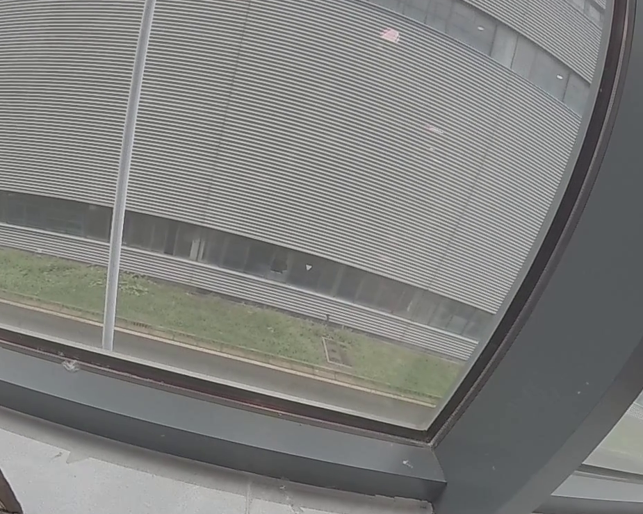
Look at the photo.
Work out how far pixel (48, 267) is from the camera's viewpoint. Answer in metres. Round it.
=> 0.34 m.
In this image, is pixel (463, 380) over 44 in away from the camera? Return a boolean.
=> False
